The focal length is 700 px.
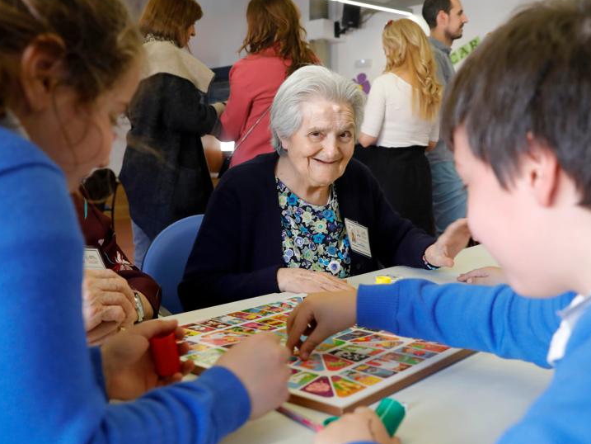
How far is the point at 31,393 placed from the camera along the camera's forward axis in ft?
1.99

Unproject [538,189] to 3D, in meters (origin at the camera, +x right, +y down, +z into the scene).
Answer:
(0.24, -0.03, 0.68)

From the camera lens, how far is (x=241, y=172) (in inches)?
82.3

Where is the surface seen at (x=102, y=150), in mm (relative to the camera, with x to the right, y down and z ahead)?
(-225, -83, 845)

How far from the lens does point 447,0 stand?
13.8 ft

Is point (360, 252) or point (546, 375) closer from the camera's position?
point (546, 375)

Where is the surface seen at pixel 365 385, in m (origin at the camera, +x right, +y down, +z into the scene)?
(0.10, 0.23, 0.99)

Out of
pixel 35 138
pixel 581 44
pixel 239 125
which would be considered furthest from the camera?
pixel 239 125

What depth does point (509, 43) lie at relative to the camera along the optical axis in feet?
2.27

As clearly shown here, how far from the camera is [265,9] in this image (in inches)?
119

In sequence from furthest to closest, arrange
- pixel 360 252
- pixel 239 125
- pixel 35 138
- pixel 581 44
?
pixel 239 125 > pixel 360 252 > pixel 35 138 > pixel 581 44

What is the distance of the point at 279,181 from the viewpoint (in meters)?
2.13

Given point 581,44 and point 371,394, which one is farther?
point 371,394

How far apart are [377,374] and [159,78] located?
2.16 meters

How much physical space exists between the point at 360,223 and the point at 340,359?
1104mm

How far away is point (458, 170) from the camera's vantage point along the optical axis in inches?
32.1

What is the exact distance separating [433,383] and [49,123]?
0.64 m

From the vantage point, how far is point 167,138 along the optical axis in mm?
3031

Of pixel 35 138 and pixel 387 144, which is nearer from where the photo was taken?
pixel 35 138

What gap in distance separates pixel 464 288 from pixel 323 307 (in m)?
0.26

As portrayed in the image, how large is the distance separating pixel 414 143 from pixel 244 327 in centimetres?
249

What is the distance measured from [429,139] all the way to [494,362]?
8.94 feet

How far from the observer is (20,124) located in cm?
74
